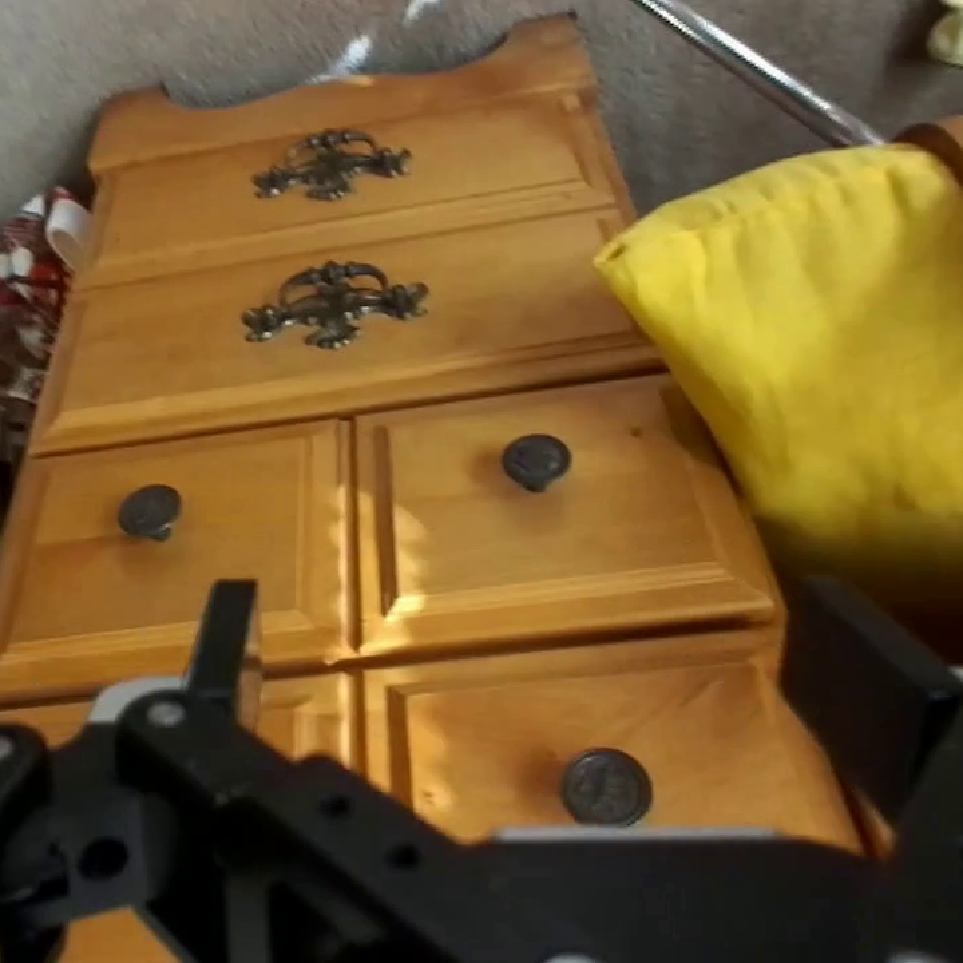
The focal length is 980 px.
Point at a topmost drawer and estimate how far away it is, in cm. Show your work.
Location: (490, 122)
Opposite edges: (99, 184), (594, 115)
Span in pixels = sqrt((594 - 99)^2 + (184 - 115)^2) = 500 px
True span: about 35.0 cm
Distance from the camera = focal length * true span / span in pixels = 980 * 35.0 / 500 = 68.6 cm
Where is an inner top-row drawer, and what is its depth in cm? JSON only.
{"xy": [531, 512], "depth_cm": 44.7}
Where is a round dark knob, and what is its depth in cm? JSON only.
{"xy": [537, 456], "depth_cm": 44.3}
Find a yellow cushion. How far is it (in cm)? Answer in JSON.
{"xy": [942, 479], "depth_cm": 41.0}
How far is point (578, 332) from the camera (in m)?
0.519
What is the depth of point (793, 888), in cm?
8.9
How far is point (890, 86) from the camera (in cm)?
76.2
